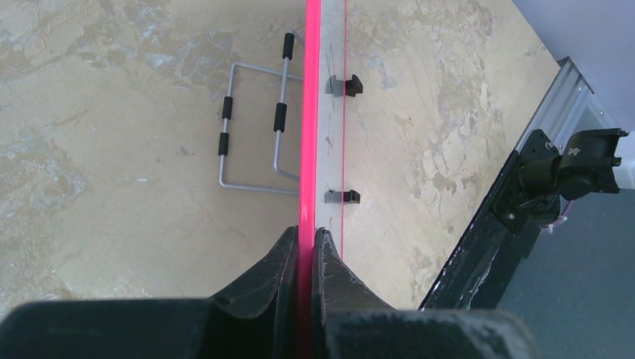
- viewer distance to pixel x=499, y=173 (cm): 56.1
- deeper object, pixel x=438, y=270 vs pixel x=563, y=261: pixel x=563, y=261
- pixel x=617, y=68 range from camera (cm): 62.2
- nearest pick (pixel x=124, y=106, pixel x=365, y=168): pixel x=124, y=106
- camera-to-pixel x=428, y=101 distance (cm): 52.0
